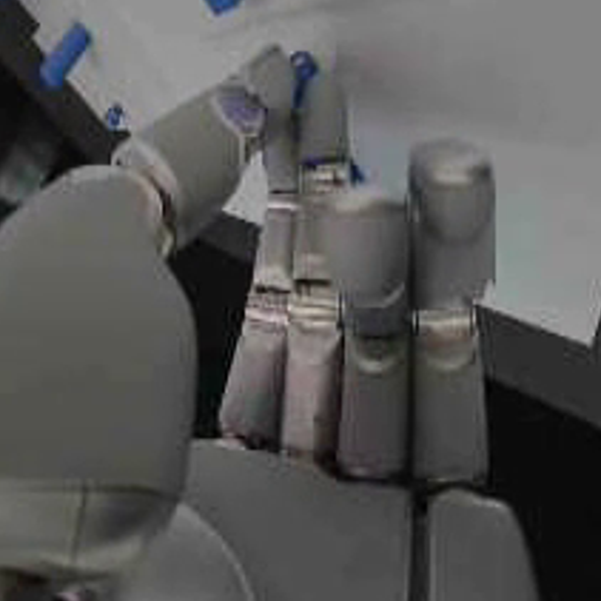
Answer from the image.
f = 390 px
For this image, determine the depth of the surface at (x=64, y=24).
7.4 in
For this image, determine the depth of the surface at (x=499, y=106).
4.3 in
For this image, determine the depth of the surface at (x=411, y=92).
5.0 in
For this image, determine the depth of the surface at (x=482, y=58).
3.9 in
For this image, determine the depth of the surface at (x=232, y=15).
5.1 in
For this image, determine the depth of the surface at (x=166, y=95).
8.3 in
